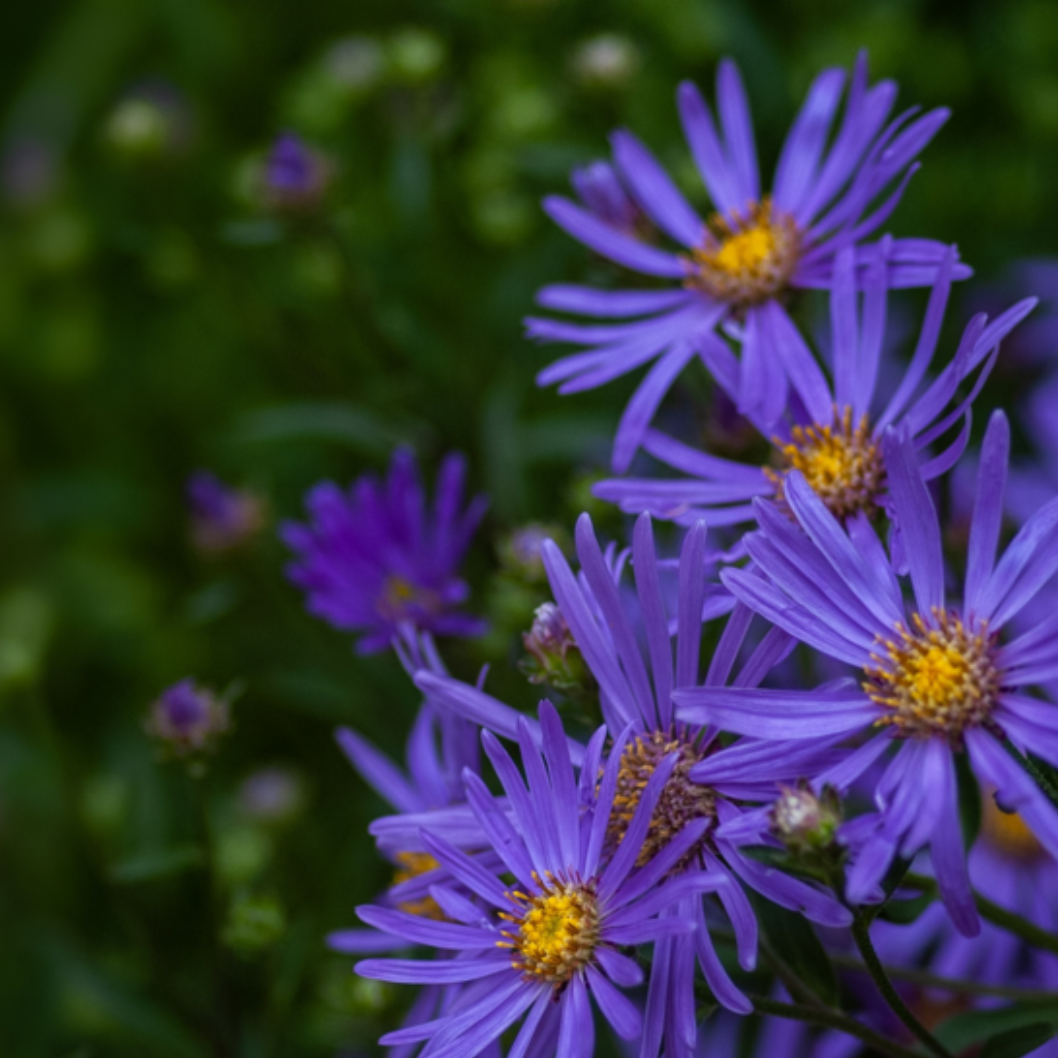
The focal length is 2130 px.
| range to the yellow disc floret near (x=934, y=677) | 16.5 centimeters |
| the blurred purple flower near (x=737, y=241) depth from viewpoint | 20.5 centimeters |
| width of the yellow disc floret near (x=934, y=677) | 1.0 centimeters |
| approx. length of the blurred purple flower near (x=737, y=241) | 4.6 centimeters |
